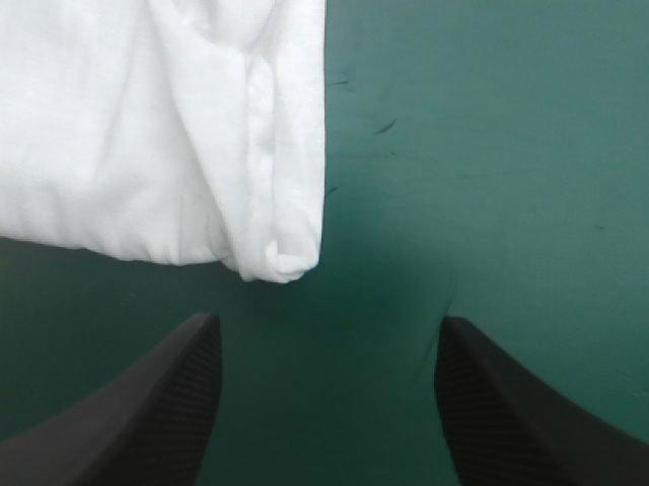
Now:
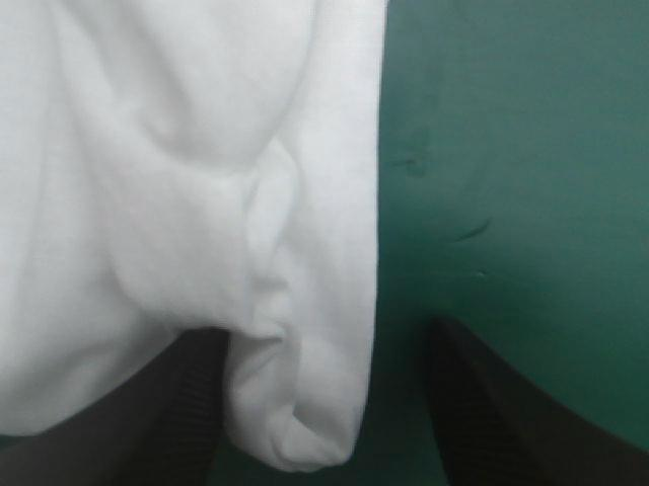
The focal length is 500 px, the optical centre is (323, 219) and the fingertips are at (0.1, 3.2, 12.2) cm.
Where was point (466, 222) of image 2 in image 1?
[381, 120]
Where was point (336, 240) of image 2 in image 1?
[299, 123]
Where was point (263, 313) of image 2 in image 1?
[256, 164]
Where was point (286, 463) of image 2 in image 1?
[281, 276]
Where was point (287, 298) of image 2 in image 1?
[271, 161]
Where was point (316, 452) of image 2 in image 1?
[298, 264]
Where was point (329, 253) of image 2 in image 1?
[294, 132]
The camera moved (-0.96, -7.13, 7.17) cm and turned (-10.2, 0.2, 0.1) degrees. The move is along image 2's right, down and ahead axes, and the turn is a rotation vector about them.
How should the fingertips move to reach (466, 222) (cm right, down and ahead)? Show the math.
Match in image 1: (381, 120)
Lens distortion: small
Corrected for the turn = (381, 120) rotated by (10.2, -0.2, -0.1) degrees = (382, 23)
Shift in y = 23 − 222 = -199 px
Pixels from centre = 23 − 219 = -196 px
Depth = (focal length × move down − pixels from centre × move ahead) / shift = (500 × (-7.13) − (-196) × 7.17) / (-199) = (-3565 − (-1405.32)) / (-199) = -2159.68 / (-199) = 10.9 cm
Right of the camera = (x − centre x) × depth / focal length = (466 − 323) × 10.9 / 500 = 3.1 cm
Down from the camera = (y − centre y) × depth / focal length = (222 − 219) × 10.9 / 500 = 0.1 cm
From the fingertips = (right, down, depth) − fingertips = (3.1, 0.1, 10.9) − (0.1, 3.2, 12.2) = (3.0, -3.1, -1.3) cm
Is that point where the fingertips would close? no
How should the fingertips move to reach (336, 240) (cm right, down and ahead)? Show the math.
Match in image 1: (299, 123)
Lens distortion: small
Corrected for the turn = (299, 123) rotated by (10.2, -0.2, -0.1) degrees = (296, 26)
Shift in y = 26 − 240 = -214 px
Pixels from centre = 26 − 219 = -193 px
Depth = (focal length × move down − pixels from centre × move ahead) / shift = (500 × (-7.13) − (-193) × 7.17) / (-214) = (-3565 − (-1383.81)) / (-214) = -2181.19 / (-214) = 10.2 cm
Right of the camera = (x − centre x) × depth / focal length = (336 − 323) × 10.2 / 500 = 0.3 cm
Down from the camera = (y − centre y) × depth / focal length = (240 − 219) × 10.2 / 500 = 0.4 cm
From the fingertips = (right, down, depth) − fingertips = (0.3, 0.4, 10.2) − (0.1, 3.2, 12.2) = (0.2, -2.8, -2.0) cm
Is that point where the fingertips would close? no
